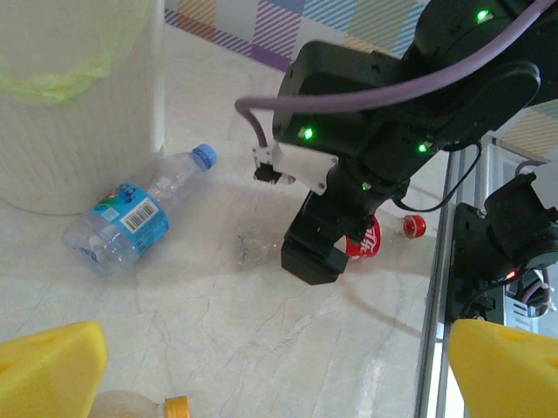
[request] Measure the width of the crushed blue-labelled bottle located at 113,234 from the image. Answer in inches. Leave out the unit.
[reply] 2.6
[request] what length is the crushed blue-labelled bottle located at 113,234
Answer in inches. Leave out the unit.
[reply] 7.6
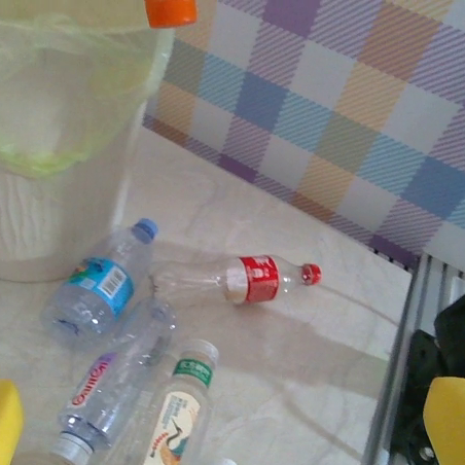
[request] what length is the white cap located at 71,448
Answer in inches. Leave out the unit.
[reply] 1.2
